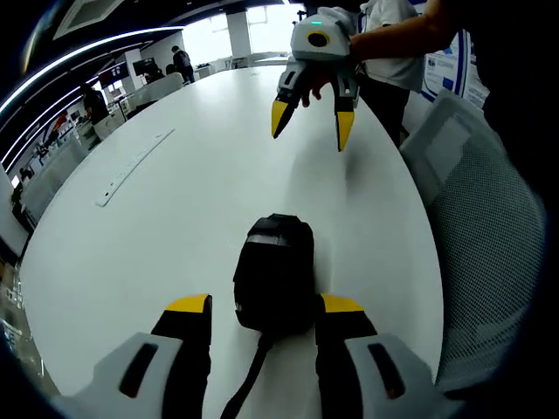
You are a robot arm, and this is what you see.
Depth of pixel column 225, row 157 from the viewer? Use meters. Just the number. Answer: 0.310
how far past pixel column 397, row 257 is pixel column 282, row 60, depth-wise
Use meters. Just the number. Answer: 2.218
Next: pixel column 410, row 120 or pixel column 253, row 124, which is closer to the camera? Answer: pixel column 253, row 124
